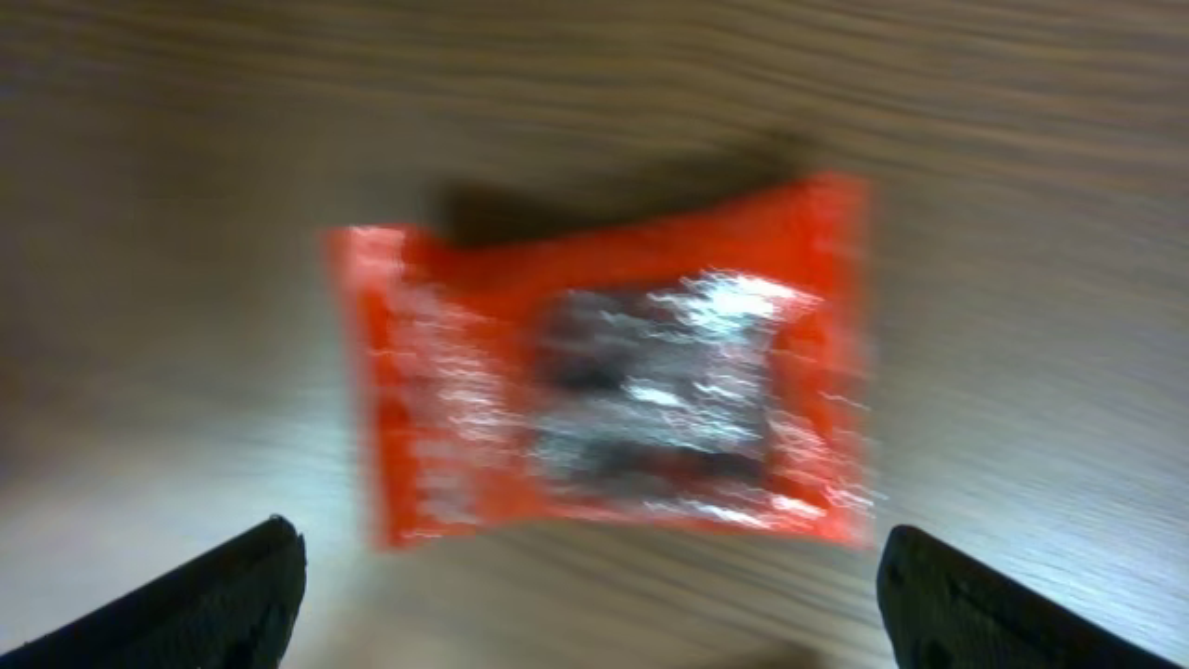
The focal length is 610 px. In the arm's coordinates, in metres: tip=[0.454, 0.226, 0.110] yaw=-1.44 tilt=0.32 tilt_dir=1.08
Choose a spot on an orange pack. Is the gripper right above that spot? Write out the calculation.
Orange pack: pixel (614, 370)
Where the gripper would land: (669, 384)
Gap right in the image ~ -0.017 m
Gap up in the image ~ 0.003 m
Image right, in the arm's axes = (cos(yaw), sin(yaw)) = (cos(-1.44), sin(-1.44)) = (0.130, -0.991)
Image up, in the arm's axes = (-sin(yaw), cos(yaw)) = (0.991, 0.130)
Move = gap right * image right + gap up * image up = -0.017 * (0.130, -0.991) + 0.003 * (0.991, 0.130) = (0.001, 0.017) m
Target = tip + move = (0.454, 0.226) + (0.001, 0.017) = (0.455, 0.243) m
Length of the move = sqrt(0.001**2 + 0.017**2) = 0.017 m
Lined up (within 0.02 m)? 0.017 < 0.02, so yes
